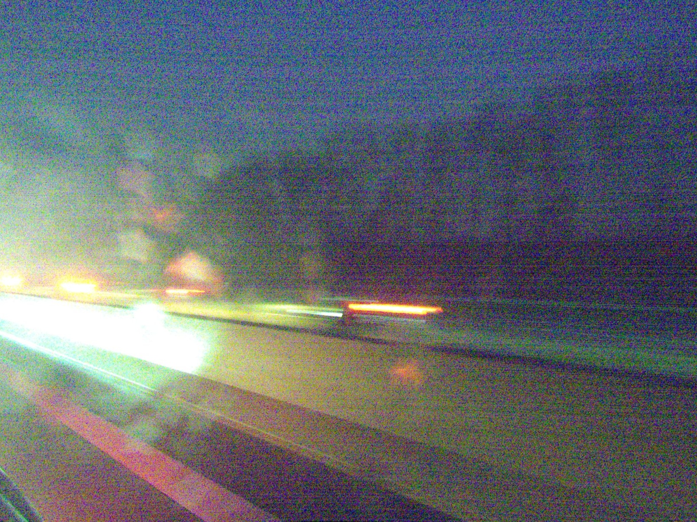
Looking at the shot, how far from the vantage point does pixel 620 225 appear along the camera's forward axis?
33299 mm

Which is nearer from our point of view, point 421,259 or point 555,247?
point 555,247

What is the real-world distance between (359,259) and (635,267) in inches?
978

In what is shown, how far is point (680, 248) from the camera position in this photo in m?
29.8

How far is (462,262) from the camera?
38618 mm

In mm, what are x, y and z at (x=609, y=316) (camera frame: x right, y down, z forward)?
(15078, 3094, 25563)

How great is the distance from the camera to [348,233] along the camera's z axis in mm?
52543

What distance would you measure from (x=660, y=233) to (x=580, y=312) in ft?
34.8

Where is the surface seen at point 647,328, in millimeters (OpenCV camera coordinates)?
(16267, 3576, 24071)

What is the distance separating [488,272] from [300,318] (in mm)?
20539

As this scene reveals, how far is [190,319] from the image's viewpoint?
59.6ft

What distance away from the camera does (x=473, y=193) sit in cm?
4176

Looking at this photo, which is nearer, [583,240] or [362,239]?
[583,240]

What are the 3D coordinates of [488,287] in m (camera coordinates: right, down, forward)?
(10.69, 1.99, 33.48)

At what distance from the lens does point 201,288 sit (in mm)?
28635

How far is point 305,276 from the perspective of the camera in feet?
155

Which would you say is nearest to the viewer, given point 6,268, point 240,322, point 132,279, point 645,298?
point 6,268

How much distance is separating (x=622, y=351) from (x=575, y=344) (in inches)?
44.9

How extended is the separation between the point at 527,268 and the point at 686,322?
38.6 ft

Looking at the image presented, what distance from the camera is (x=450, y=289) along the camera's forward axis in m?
35.2

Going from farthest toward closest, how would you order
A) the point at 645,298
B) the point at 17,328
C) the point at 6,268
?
the point at 645,298 > the point at 17,328 > the point at 6,268

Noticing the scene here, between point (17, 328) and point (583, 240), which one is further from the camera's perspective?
point (583, 240)

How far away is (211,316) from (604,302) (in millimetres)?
21856
